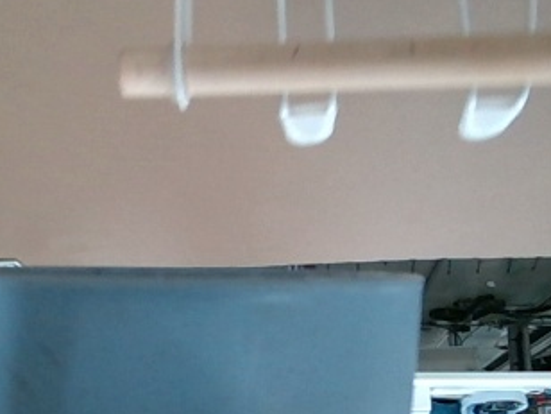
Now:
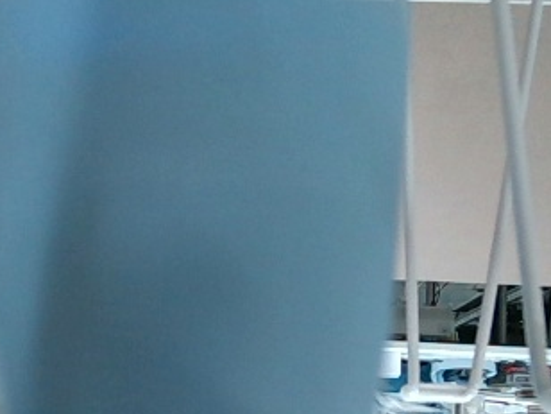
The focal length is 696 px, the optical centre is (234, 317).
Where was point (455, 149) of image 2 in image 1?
hidden
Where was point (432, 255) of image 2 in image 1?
[459, 211]
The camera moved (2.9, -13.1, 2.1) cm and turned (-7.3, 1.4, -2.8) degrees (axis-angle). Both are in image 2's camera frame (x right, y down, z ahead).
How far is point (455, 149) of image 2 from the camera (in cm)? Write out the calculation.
In image 1: hidden, so can't triangulate
Estimated depth ~ 42.0 cm
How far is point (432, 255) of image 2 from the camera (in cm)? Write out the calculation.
In image 1: (459, 211)
Lens distortion: small
Without the rotation = (459, 211) rotated by (7.3, -1.4, 2.8) degrees = (453, 130)
Shift in y = 130 - 255 = -125 px
Pixels from centre = 130 - 317 = -187 px
Depth = (focal length * move down - pixels from centre * move ahead) / shift = (696 * (-13.1) - (-187) * 2.1) / (-125) = (-9117.6 - (-392.7)) / (-125) = -8724.9 / (-125) = 69.8 cm
